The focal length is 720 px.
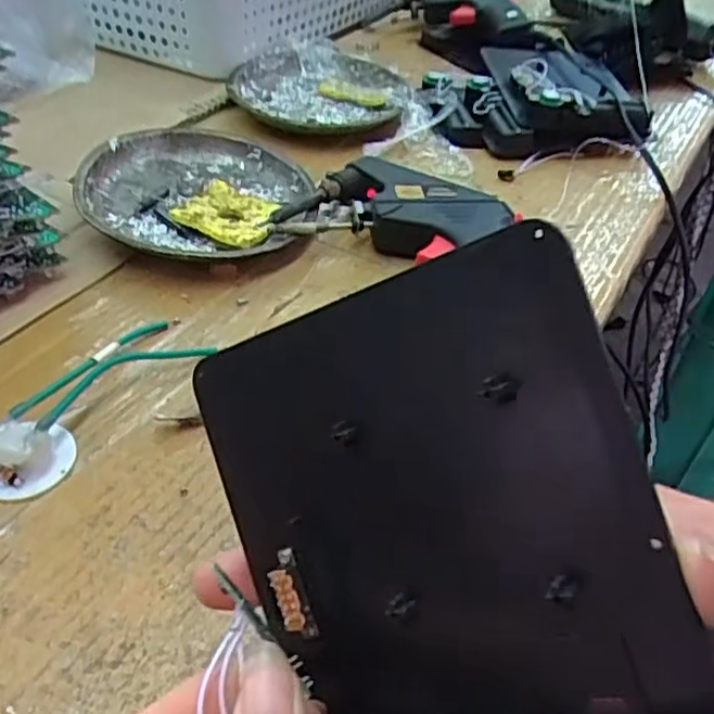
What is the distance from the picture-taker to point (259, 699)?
0.165 metres

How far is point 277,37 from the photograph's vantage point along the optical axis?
0.590 meters

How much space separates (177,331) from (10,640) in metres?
0.173

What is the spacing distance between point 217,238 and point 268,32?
24.5 cm

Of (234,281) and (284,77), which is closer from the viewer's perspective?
(234,281)

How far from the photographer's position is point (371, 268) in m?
0.445

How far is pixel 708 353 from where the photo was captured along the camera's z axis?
3.572 feet

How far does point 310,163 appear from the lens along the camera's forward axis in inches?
20.99

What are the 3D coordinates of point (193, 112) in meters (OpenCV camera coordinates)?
(-0.127, -0.190, 0.555)

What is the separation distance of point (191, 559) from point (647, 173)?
0.446 m

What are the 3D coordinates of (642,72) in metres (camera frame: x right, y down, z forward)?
(0.259, -0.258, 0.648)

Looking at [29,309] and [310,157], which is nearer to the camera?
[29,309]

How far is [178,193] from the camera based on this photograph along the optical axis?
0.467m

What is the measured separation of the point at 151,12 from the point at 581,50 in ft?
1.227

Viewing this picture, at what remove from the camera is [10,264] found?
37.7 cm

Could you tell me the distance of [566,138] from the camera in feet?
1.811

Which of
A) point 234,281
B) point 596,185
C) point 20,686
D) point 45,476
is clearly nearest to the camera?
point 20,686

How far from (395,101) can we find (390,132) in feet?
0.148

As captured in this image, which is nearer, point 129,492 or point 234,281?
point 129,492

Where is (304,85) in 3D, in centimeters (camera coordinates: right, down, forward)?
(-4.5, -23.4, 61.6)

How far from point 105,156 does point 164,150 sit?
45 mm

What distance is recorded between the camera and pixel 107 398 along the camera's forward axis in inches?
13.51

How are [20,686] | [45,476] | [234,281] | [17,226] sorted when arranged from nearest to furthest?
1. [20,686]
2. [45,476]
3. [17,226]
4. [234,281]
